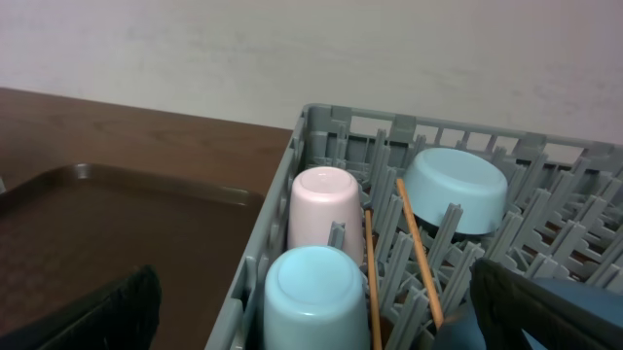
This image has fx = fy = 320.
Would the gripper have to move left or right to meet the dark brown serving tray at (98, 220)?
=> Left.
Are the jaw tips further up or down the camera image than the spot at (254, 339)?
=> Up.
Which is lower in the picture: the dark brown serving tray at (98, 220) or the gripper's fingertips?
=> The gripper's fingertips.
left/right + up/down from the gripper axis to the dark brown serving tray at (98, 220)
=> 235 millimetres left and 121 millimetres down.
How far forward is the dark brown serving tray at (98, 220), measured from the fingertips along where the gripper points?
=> 221 millimetres.
